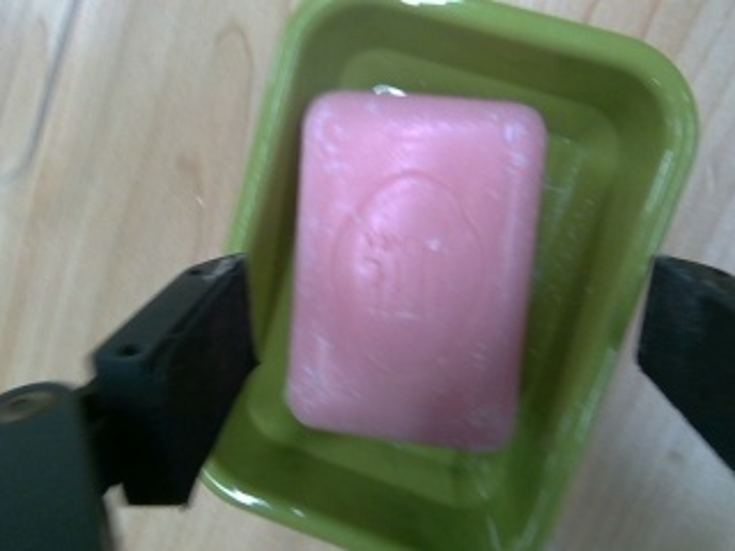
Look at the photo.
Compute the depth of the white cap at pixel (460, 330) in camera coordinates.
No white cap visible
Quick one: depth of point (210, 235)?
Approximately 15.5 centimetres
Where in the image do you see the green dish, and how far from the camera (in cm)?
(623, 187), 11.0 centimetres
